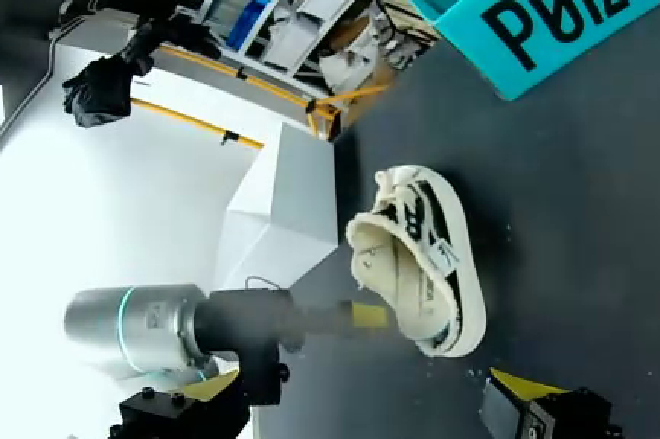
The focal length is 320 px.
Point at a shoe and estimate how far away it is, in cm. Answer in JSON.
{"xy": [412, 244], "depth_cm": 31.2}
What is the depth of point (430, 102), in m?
0.481
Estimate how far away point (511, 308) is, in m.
0.302
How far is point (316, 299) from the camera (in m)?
0.614
